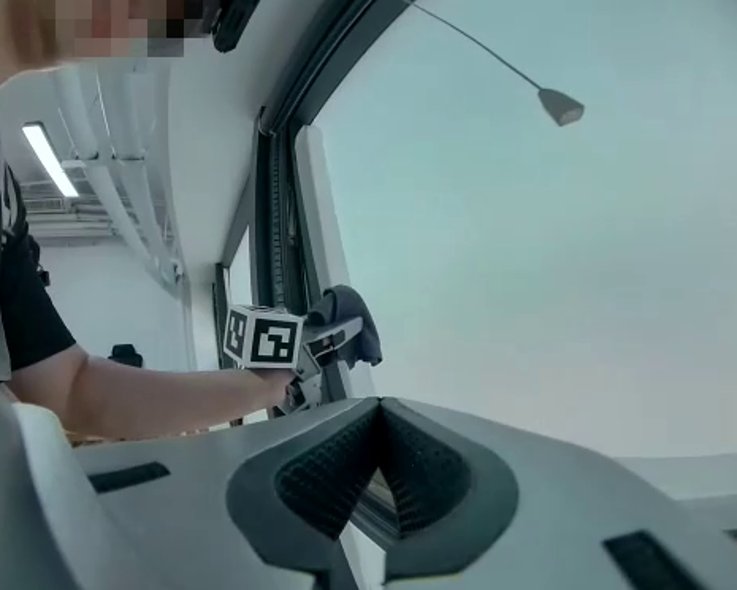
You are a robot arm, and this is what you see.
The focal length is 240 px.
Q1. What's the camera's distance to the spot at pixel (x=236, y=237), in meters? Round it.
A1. about 1.28 meters

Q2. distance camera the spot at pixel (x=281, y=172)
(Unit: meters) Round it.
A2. about 0.50 meters

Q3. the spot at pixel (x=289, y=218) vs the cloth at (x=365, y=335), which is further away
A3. the spot at pixel (x=289, y=218)

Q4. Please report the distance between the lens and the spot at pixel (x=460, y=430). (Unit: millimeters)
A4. about 72 millimeters

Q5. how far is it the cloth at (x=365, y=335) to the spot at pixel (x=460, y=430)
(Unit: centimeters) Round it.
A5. about 34 centimeters

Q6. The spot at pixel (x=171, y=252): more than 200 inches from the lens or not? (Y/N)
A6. N

